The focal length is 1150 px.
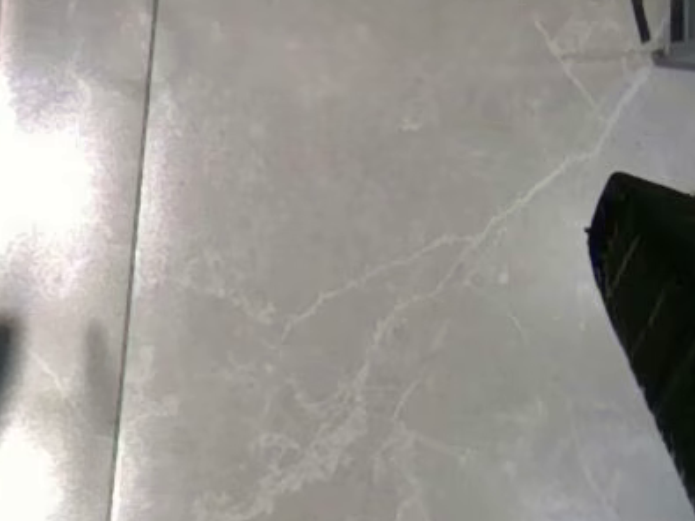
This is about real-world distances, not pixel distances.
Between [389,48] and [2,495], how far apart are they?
0.45 meters

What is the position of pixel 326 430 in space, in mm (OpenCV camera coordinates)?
(-21, 131, 909)

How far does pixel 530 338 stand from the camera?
37.55 inches

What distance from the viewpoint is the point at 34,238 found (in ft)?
2.74

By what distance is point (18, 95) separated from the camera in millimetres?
828

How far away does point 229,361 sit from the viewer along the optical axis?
0.88 m

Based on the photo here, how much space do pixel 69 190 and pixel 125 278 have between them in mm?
79

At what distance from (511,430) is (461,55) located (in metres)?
0.29

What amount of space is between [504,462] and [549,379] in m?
0.07

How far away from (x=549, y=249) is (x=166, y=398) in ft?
1.05

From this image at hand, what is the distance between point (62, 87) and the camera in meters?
0.84

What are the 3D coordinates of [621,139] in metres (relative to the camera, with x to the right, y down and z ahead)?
(0.201, -0.092, 0.970)

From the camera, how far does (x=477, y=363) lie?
942mm

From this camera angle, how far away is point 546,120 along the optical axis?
95.1 centimetres

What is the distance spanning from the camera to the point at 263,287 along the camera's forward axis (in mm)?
889

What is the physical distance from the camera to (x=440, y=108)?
36.42 inches

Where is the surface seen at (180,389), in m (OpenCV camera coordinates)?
(-0.129, 0.099, 0.873)

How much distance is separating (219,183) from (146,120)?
0.239 ft
